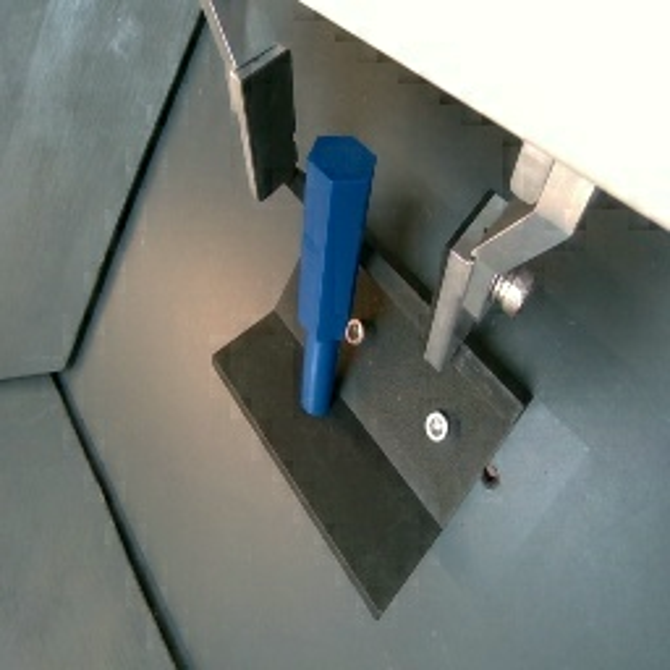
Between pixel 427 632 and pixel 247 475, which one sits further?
pixel 247 475

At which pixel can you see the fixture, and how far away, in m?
(367,446), 0.193 m

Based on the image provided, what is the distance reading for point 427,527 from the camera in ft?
0.581

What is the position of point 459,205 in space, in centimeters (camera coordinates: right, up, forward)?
(6.0, 4.4, 18.6)

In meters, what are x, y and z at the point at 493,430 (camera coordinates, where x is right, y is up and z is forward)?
(0.069, -0.030, 0.169)

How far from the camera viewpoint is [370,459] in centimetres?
19.0

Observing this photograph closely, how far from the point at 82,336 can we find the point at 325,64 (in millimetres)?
254

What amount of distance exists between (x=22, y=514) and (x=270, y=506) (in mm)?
198

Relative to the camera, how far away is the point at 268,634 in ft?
0.751

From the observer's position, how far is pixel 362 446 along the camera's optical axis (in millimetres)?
193

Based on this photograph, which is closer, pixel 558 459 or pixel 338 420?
pixel 558 459

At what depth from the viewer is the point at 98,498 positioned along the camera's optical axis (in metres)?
0.301

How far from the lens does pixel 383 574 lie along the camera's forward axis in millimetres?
165

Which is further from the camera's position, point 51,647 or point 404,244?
point 51,647

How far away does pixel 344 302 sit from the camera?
0.496 feet

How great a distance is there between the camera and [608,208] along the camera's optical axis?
15.8cm

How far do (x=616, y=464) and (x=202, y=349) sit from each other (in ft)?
0.726

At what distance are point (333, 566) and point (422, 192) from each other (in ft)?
0.486
